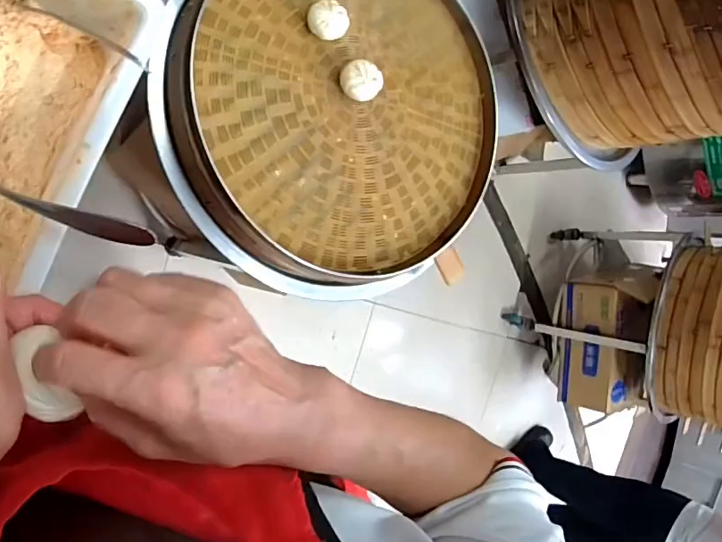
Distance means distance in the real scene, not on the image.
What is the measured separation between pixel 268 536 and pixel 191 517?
0.038 m

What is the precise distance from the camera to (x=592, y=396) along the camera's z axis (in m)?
1.700

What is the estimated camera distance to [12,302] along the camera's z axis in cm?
24.7

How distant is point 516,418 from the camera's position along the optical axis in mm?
2016

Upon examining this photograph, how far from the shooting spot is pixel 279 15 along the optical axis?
2.166ft

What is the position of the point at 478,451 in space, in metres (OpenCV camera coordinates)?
(0.088, 0.123, 0.361)

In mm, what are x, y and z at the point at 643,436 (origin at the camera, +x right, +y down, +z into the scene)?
(1590, 882, 2590)

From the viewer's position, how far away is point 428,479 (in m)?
0.321

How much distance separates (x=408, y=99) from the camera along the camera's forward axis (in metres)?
0.787

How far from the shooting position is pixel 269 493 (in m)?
0.264

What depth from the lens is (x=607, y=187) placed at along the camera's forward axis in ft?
7.296

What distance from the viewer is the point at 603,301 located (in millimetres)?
1619

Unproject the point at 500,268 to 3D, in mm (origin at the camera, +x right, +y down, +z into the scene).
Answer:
(494, -1, 1873)
